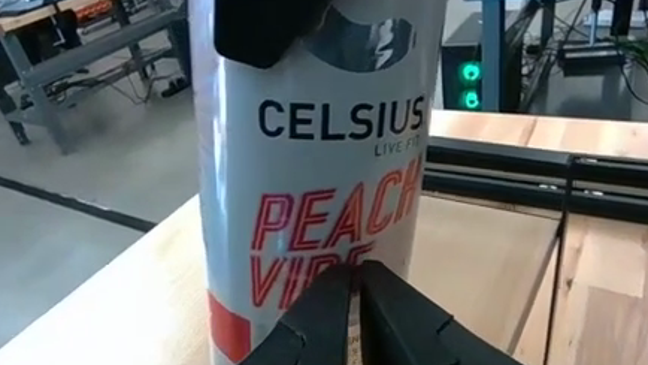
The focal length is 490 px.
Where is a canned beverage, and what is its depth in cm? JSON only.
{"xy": [311, 121], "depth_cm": 9.5}
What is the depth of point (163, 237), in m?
0.271
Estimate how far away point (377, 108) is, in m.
0.096
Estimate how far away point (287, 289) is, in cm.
11.2
